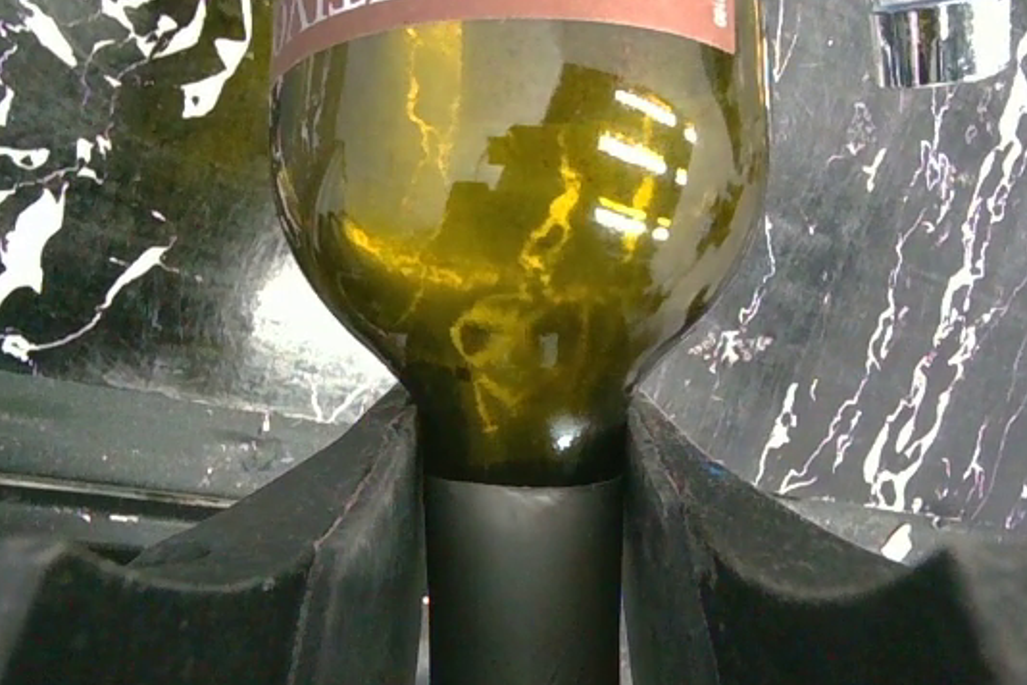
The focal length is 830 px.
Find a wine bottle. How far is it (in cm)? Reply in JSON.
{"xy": [518, 54], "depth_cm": 9.5}
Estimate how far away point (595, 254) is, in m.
0.101
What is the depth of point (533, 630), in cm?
10.8
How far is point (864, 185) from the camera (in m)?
0.314
